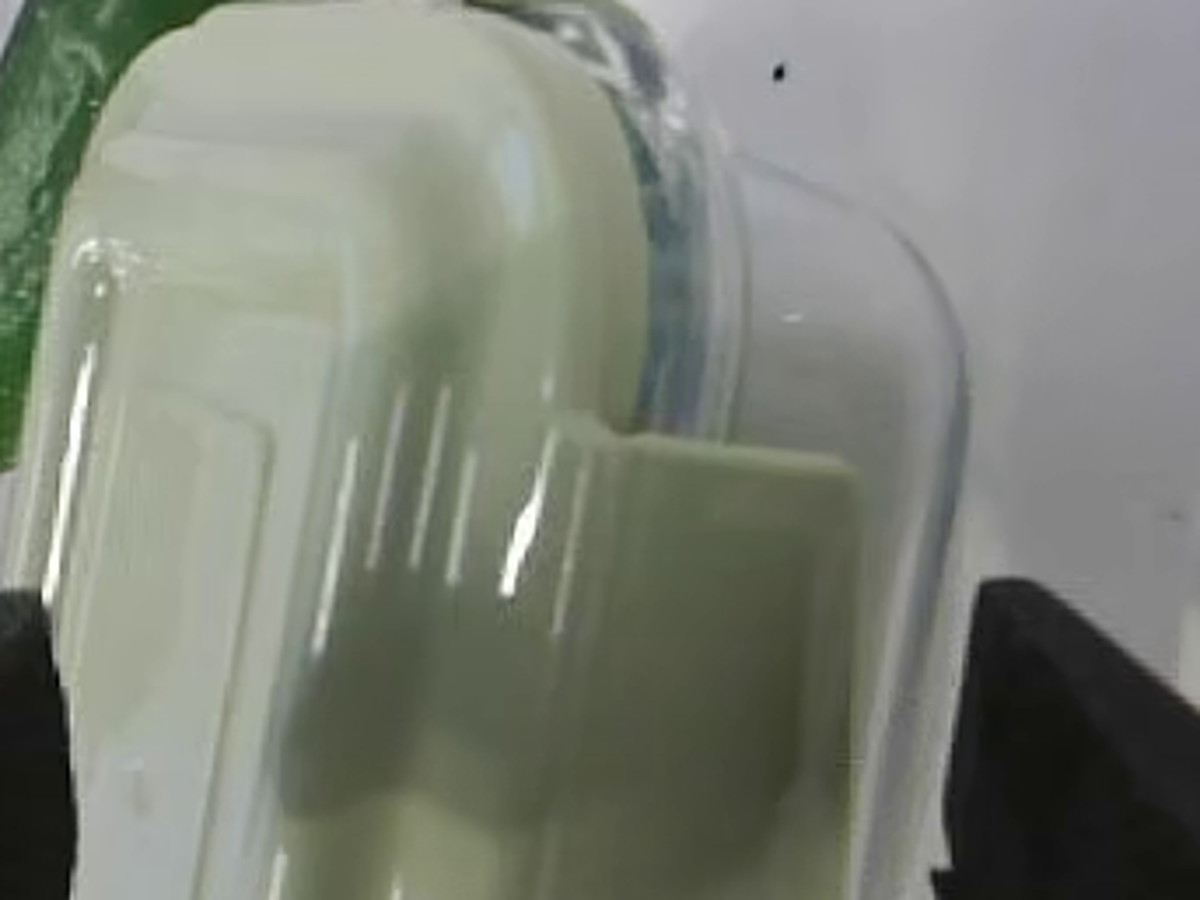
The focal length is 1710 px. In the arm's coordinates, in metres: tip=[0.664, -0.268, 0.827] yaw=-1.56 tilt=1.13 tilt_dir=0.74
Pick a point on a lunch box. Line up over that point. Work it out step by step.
Lunch box: pixel (442, 618)
Spot straight below the gripper: (499, 702)
Error right in the picture ≈ -0.002 m
Error up in the picture ≈ 0.006 m
Picture right, in the arm's axes = (cos(yaw), sin(yaw)) = (cos(-1.56), sin(-1.56)) = (0.011, -1.000)
Picture up, in the arm's axes = (-sin(yaw), cos(yaw)) = (1.000, 0.011)
Move = error right × picture right + error up × picture up = -0.002 × (0.011, -1.000) + 0.006 × (1.000, 0.011) = (0.006, 0.002) m
New position = tip + move = (0.664, -0.268) + (0.006, 0.002) = (0.670, -0.266) m
Length of the move = √(0.006² + 0.002²) = 0.006 m
Lined up already (within 0.02 m)? 0.006 < 0.02, so yes
